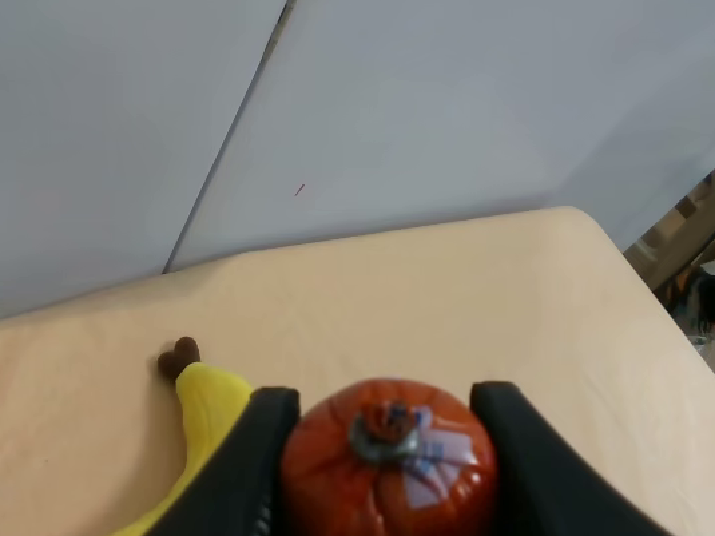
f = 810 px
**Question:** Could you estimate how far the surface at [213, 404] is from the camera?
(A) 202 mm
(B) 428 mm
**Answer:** (B) 428 mm

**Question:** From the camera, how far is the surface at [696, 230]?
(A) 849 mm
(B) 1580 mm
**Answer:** (B) 1580 mm

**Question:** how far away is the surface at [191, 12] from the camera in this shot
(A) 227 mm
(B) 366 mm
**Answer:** (B) 366 mm

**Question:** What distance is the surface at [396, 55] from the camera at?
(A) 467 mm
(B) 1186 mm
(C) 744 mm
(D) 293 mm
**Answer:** (A) 467 mm

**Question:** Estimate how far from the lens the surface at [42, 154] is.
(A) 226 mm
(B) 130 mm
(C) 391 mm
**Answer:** (C) 391 mm

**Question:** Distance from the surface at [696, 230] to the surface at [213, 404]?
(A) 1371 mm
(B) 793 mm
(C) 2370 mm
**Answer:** (A) 1371 mm

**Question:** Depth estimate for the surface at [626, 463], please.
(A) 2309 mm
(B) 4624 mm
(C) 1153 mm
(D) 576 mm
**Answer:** (D) 576 mm

